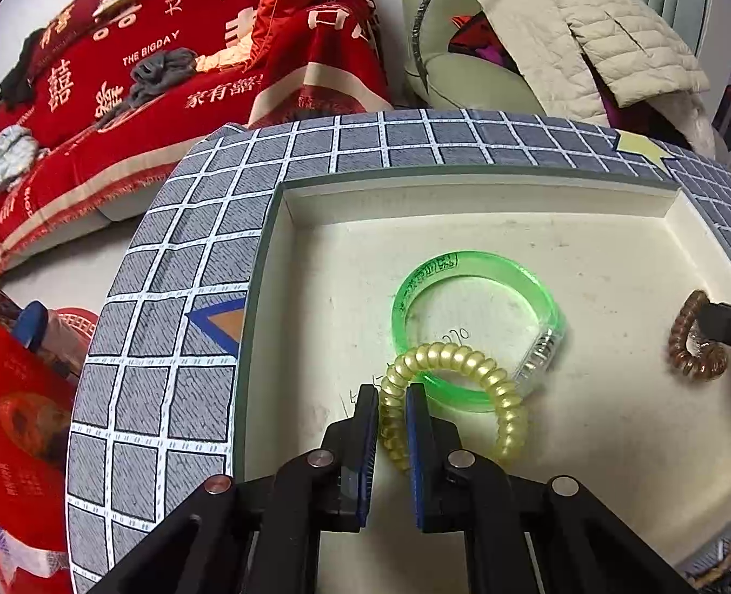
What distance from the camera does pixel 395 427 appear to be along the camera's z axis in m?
0.11

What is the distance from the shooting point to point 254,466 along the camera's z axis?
0.10m

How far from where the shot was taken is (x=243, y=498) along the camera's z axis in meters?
0.06

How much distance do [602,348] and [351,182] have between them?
0.513 ft

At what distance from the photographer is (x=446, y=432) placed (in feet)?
0.29

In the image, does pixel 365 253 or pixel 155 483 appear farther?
pixel 365 253

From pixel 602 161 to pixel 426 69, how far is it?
502 millimetres

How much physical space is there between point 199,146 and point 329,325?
0.869 ft

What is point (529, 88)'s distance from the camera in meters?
0.45

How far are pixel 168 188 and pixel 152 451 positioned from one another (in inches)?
8.55

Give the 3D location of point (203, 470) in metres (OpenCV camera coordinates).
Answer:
(-0.073, 0.075, 0.120)

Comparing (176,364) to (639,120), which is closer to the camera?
(176,364)

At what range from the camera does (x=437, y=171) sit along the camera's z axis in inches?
6.77

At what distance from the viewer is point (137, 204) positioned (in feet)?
3.00

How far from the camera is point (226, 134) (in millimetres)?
298

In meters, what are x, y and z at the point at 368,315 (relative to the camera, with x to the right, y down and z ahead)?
(0.001, 0.009, 0.156)

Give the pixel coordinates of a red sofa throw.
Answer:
[205, 25]

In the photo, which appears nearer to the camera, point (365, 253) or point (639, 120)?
point (365, 253)
